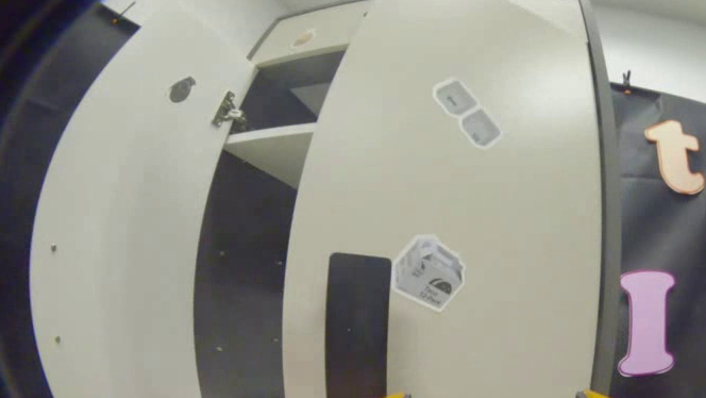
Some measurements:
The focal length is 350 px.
The image puts the point at (540, 48) at a depth of 30 centimeters.
From the viewpoint of this photo, the point at (432, 145) is 28 centimeters away.
The point at (491, 70) is at a depth of 30 centimeters.
The point at (435, 214) lies at roughly 26 centimeters from the camera.
